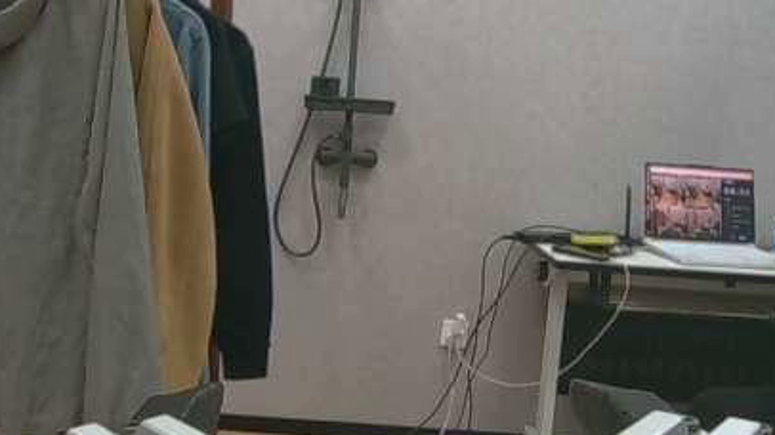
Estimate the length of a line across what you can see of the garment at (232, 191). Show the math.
Real size ≈ 64.0 cm
Edges: (204, 8), (262, 377)
Apparent size = sqrt((262 - 204)^2 + (377 - 8)^2) = 374 px
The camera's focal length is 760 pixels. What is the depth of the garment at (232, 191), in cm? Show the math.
Depth = focal length * real size / apparent size = 760 * 64.0 / 374 = 130.1 cm
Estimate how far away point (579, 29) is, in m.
2.376
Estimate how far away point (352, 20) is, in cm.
237.1
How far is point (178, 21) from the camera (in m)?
1.134
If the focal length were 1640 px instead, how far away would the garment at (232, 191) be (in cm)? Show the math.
Depth = focal length * real size / apparent size = 1640 * 64.0 / 374 = 280.6 cm
